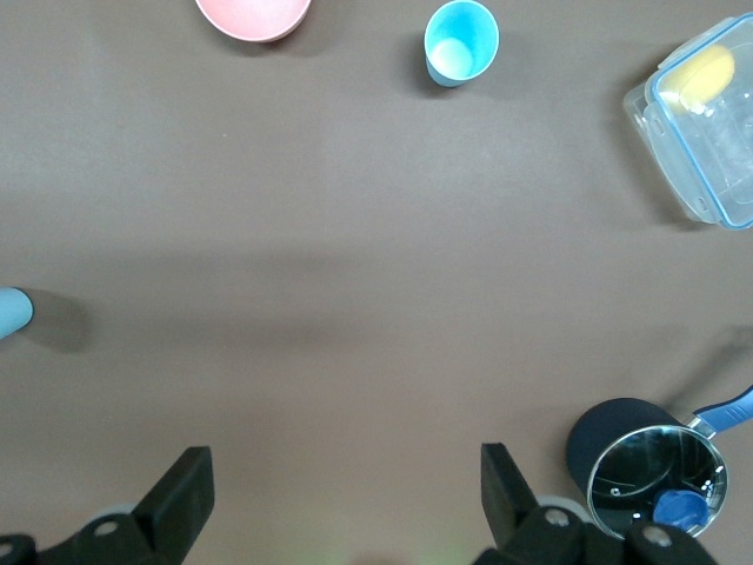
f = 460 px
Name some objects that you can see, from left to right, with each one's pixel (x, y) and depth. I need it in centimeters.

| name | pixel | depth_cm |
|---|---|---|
| blue object | [15, 308] | 57.3 |
| light blue cup | [461, 38] | 52.5 |
| blue object | [685, 510] | 52.0 |
| clear plastic container | [694, 114] | 49.2 |
| yellow object | [705, 75] | 48.6 |

